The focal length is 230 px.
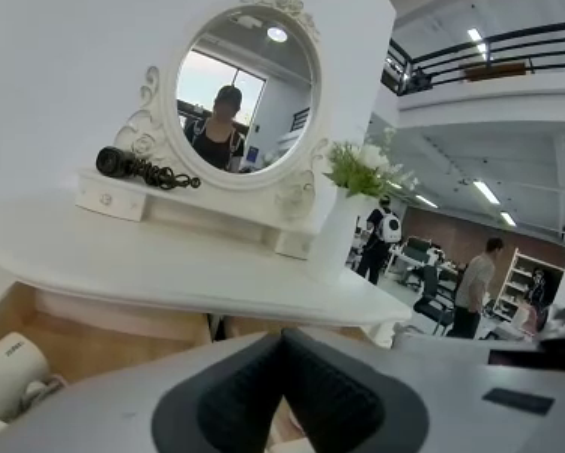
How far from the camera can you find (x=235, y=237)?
0.71 m

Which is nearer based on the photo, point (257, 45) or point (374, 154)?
point (374, 154)

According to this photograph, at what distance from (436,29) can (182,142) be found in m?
5.49

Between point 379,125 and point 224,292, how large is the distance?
11.459 ft

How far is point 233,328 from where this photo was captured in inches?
13.86

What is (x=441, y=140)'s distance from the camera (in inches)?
121.25

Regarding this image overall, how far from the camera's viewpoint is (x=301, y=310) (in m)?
0.38

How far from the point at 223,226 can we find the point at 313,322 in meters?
0.42

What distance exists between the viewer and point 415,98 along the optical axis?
2.56 metres

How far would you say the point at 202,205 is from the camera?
1.813ft

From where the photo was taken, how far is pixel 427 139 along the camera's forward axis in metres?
3.20

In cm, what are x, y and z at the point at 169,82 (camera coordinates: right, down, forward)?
(-31.5, -40.0, 52.0)

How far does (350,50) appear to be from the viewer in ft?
2.39

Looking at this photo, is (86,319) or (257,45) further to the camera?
(257,45)

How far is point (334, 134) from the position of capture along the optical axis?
0.77 m

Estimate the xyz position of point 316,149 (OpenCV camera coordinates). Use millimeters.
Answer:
(117, -265, 751)

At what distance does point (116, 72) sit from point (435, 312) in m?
3.48

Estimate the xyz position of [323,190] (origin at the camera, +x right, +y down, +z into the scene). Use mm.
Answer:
(149, -130, 799)

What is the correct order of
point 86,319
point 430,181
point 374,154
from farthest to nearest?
point 430,181
point 374,154
point 86,319

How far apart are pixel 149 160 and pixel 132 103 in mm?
169

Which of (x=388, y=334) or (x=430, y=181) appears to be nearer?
(x=388, y=334)

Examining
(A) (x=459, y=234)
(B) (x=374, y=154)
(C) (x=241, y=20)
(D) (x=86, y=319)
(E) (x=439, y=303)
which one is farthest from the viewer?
(A) (x=459, y=234)

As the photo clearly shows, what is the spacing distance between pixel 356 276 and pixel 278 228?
30.6cm
